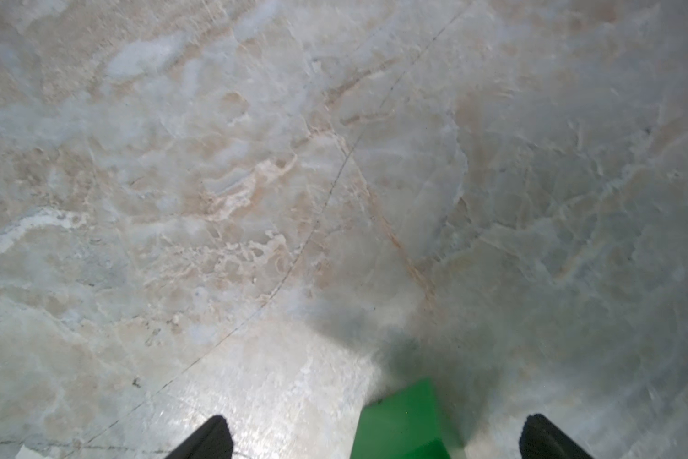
**Question:** Could you estimate how far the dark green brick at (407, 442) is from the camera (mm)? Answer in a sentence.
**Answer:** The photo places the dark green brick at (407, 442) at a depth of 95 millimetres.

**Question:** Is it a move to the right to line the TCP up with the dark green brick at (407, 442)? (Y/N)
**Answer:** Y

**Question:** My hand camera: how far up or down to the dark green brick at (407, 442) from my aim (mm)? Answer in a sentence.
**Answer:** The TCP, moving up or down in the tool frame to center on the dark green brick at (407, 442), needs to go 2 millimetres down.

